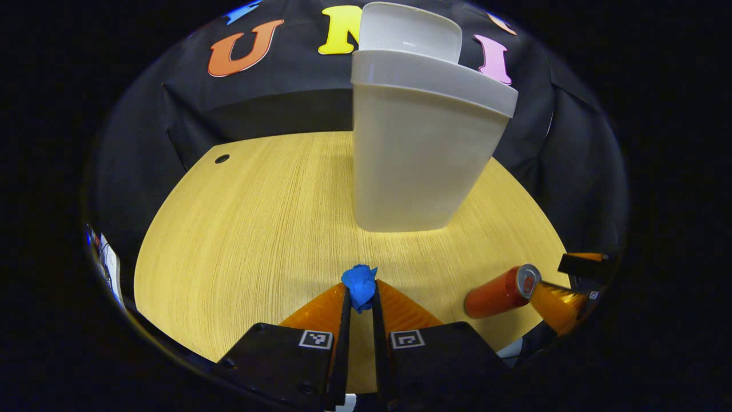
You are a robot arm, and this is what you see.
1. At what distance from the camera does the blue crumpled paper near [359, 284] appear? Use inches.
The range from the camera to the blue crumpled paper near [359, 284] is 4.9 in.
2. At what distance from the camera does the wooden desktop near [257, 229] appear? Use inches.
The range from the camera to the wooden desktop near [257, 229] is 10.1 in.
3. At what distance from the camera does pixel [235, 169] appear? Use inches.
The range from the camera to pixel [235, 169] is 14.3 in.
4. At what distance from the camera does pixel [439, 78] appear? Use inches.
The range from the camera to pixel [439, 78] is 3.8 in.
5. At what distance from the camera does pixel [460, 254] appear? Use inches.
The range from the camera to pixel [460, 254] is 9.7 in.
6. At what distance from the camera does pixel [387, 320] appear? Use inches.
The range from the camera to pixel [387, 320] is 3.3 in.
